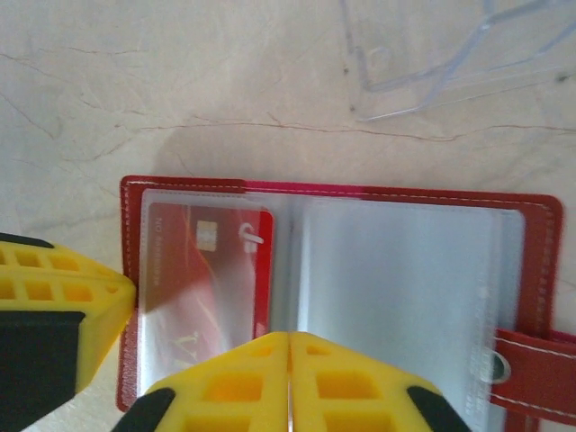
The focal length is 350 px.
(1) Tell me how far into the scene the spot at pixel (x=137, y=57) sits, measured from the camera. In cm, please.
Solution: approximately 15.1 cm
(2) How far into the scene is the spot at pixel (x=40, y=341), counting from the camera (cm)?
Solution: approximately 10.4 cm
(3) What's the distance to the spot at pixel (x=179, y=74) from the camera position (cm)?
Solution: approximately 14.5 cm
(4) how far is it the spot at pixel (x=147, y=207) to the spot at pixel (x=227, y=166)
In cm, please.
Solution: approximately 3.6 cm
